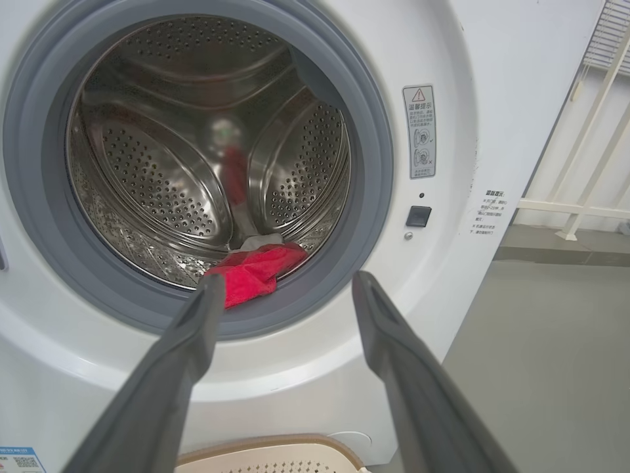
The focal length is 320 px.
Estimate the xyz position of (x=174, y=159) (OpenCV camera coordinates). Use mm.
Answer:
(-274, -151, 612)

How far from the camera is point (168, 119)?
1.897ft

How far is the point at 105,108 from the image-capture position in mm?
550

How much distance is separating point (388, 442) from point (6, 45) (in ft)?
2.112

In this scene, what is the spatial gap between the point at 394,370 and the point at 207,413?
1.298 feet

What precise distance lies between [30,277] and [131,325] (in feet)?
0.347

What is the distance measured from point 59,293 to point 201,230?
398mm

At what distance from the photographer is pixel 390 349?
0.246 feet

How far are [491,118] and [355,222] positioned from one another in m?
0.149

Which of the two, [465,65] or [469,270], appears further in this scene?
[469,270]

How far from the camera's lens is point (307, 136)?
25.23 inches

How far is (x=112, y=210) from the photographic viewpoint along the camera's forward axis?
587mm

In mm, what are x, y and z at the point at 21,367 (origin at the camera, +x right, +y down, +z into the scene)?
(-309, 137, 296)

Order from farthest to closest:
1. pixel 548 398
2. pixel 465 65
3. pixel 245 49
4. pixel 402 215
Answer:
1. pixel 548 398
2. pixel 245 49
3. pixel 402 215
4. pixel 465 65

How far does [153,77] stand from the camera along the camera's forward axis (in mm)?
543

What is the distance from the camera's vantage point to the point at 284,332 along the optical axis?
14.79 inches

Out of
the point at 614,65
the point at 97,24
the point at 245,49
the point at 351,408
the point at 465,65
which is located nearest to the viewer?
the point at 97,24

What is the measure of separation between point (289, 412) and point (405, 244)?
10.63 inches

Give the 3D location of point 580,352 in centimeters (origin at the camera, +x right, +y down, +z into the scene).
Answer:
(78.8, 34.4, 96.7)

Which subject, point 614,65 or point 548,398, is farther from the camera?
point 614,65

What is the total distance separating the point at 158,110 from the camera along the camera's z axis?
568mm

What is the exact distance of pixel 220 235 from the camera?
700mm

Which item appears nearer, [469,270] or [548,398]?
[469,270]
